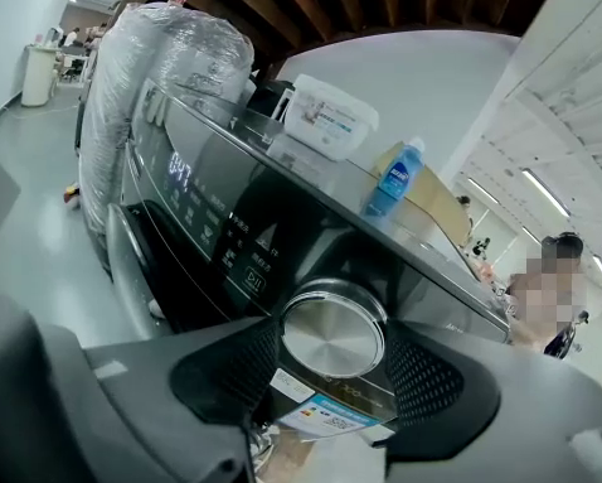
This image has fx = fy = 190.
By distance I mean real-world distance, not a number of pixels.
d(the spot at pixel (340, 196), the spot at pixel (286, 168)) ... 3.9 centimetres.
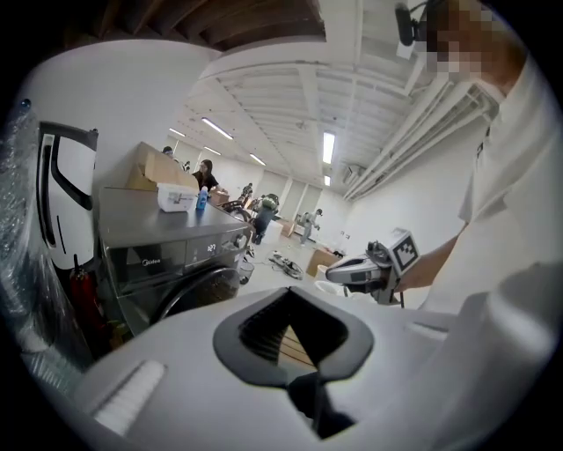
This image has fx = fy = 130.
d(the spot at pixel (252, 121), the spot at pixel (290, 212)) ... 320.1 centimetres.
